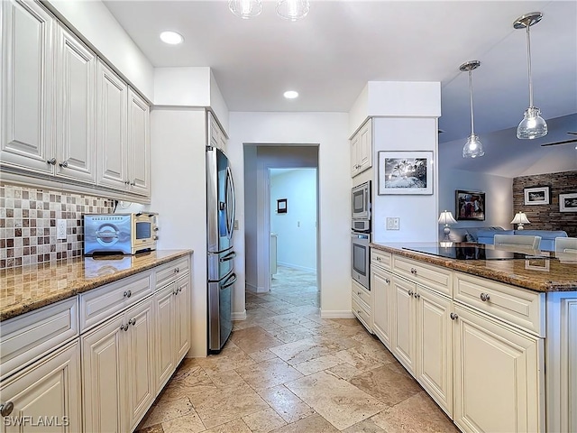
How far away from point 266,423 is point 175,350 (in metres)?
0.81

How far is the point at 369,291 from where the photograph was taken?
114 inches

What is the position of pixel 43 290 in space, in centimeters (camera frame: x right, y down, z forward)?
(-81, 24, 101)

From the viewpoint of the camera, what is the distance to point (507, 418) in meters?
1.20

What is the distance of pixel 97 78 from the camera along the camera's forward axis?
182 cm

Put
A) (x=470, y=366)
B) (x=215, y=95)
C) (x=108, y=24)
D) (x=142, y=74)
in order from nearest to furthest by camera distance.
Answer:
(x=470, y=366) → (x=108, y=24) → (x=142, y=74) → (x=215, y=95)

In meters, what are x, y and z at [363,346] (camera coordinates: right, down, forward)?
(0.67, 1.16, 2.69)

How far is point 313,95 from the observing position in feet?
10.2

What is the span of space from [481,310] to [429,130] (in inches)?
82.3

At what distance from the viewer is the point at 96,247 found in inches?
79.0

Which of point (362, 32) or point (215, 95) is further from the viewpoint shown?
point (215, 95)

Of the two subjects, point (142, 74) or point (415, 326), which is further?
point (142, 74)

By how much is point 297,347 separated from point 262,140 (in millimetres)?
2267

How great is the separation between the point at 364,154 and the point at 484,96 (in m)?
1.55

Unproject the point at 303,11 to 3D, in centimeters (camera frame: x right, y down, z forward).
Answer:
(7, -101, 150)

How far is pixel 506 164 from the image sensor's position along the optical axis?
805 cm

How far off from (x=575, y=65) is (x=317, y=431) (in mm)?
3533

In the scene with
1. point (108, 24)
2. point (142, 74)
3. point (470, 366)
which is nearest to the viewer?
point (470, 366)

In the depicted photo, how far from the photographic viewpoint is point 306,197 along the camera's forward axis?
704cm

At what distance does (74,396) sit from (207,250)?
61.3 inches

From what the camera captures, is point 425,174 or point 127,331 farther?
point 425,174

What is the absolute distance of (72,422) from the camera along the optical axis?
1.04 m

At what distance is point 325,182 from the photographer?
357 centimetres
